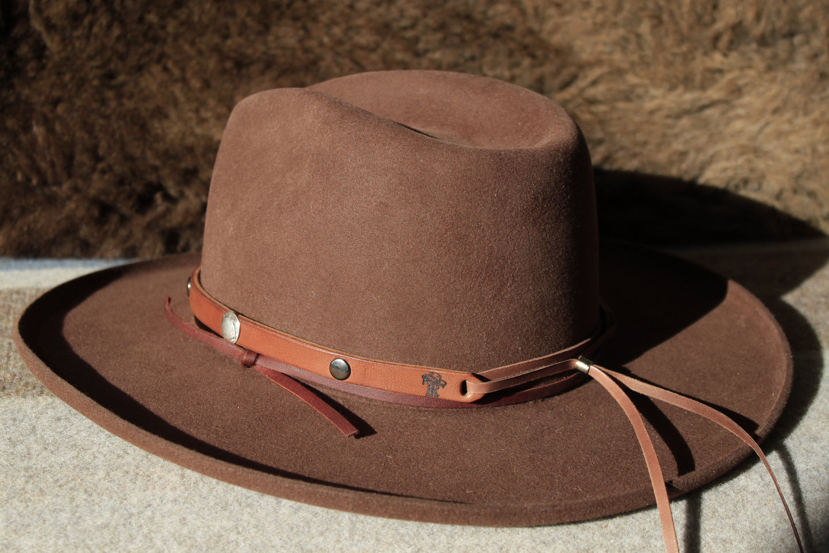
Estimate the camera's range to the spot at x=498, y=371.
Approximately 47.8 centimetres.

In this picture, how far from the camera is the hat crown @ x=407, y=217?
Approximately 45.9 centimetres.

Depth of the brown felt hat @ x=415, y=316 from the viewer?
Approximately 46.9 centimetres.

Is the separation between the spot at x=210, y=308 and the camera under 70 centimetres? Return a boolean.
True

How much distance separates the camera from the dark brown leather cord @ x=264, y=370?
Approximately 49.0 centimetres.

